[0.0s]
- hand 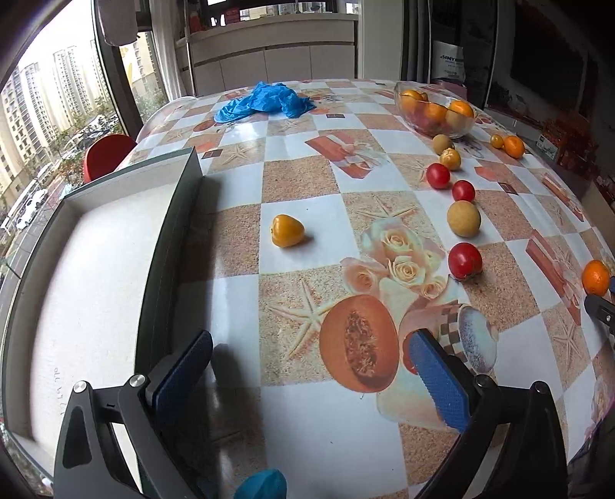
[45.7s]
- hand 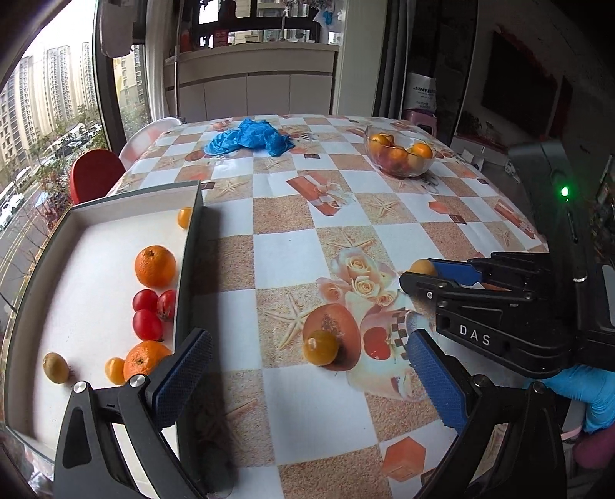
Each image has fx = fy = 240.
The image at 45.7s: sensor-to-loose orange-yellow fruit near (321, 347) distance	13.8 cm
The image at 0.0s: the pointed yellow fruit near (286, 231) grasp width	2.1 cm
